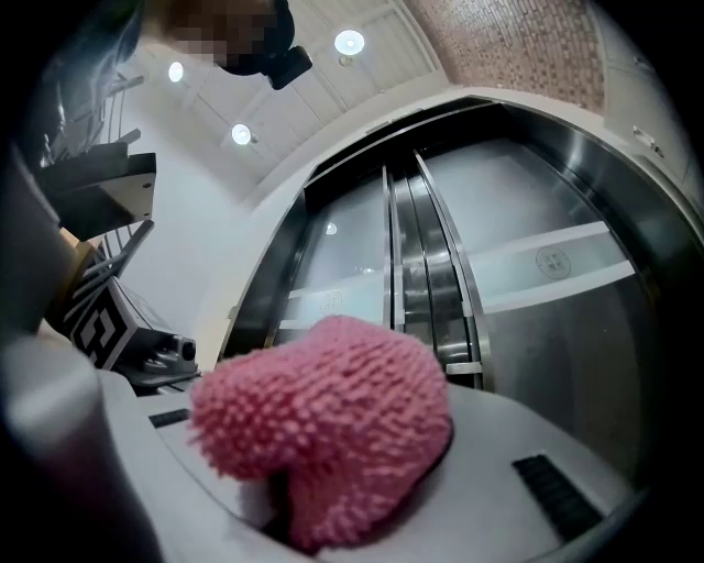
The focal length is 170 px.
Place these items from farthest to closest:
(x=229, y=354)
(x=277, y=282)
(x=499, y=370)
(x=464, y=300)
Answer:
1. (x=277, y=282)
2. (x=229, y=354)
3. (x=464, y=300)
4. (x=499, y=370)

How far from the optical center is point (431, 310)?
1.595 feet

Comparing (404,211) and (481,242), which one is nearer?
(481,242)

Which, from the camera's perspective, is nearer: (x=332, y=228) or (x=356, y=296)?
(x=356, y=296)

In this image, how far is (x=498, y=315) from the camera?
0.378 m

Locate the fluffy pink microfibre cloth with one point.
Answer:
(330, 440)

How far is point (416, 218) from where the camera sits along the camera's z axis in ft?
2.311

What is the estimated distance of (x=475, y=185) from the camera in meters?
0.616

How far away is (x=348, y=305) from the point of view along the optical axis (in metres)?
0.697

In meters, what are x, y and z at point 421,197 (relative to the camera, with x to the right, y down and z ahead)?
(0.338, -0.431, 0.753)

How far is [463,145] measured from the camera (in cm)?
79.3

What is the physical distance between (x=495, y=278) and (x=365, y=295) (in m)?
0.469

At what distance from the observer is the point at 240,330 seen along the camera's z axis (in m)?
0.756

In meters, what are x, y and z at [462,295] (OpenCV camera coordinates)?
(0.329, 0.039, 0.457)

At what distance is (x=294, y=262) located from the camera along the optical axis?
111.4cm

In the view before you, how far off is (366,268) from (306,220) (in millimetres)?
867

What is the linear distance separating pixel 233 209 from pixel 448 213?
12.509ft

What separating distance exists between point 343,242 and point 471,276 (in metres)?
0.692
